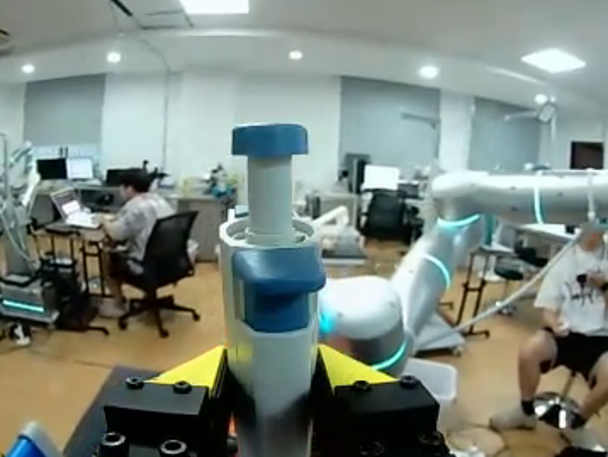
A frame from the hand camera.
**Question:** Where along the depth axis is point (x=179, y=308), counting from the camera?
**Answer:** It's 2.59 m away.

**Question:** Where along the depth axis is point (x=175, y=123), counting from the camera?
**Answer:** It's 4.82 m away.

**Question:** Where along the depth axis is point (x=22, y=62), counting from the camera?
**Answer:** It's 3.22 m away.

